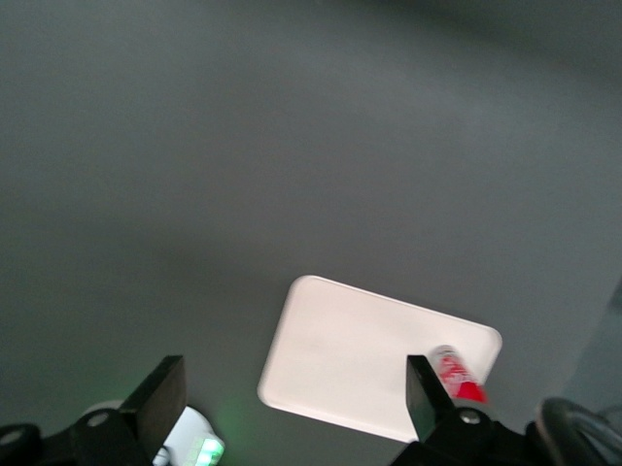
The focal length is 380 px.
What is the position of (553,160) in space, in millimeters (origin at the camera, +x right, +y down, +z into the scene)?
(384, -118, 599)

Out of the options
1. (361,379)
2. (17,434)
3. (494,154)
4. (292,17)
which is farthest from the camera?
(361,379)

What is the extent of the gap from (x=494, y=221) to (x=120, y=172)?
0.61m

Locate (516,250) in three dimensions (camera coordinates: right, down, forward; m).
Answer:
(0.341, 0.029, 0.631)

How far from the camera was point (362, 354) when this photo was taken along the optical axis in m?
0.67

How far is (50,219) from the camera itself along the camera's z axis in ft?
1.96

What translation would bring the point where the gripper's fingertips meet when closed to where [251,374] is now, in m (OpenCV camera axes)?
(-0.105, 0.199, 0.513)

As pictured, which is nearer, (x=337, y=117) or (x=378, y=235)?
(x=337, y=117)

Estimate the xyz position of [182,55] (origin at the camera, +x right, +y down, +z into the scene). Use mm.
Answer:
(-197, -264, 551)

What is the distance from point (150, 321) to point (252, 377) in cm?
20.3

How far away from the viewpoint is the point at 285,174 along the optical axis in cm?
59.4

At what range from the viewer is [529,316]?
0.66 meters

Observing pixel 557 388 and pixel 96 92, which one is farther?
pixel 557 388

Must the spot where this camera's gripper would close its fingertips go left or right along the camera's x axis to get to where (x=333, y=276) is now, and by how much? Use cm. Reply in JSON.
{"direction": "right", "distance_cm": 4.1}

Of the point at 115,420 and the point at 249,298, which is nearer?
the point at 115,420

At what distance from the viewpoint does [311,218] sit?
2.006ft

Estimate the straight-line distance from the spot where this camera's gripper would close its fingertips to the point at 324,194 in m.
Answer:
0.46

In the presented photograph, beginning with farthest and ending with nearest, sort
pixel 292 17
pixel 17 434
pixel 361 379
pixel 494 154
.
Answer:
pixel 361 379 > pixel 494 154 > pixel 292 17 > pixel 17 434

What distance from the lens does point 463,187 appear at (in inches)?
23.83

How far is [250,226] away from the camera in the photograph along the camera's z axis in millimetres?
611

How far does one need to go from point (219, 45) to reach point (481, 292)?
58.3 cm

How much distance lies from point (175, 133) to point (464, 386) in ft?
1.91

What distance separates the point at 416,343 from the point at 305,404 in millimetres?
231

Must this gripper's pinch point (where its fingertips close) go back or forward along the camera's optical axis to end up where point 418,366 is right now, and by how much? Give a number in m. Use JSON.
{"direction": "back", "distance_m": 0.031}

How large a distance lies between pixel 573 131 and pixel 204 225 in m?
0.61

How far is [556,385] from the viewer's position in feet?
2.26

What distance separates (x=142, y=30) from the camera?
543mm
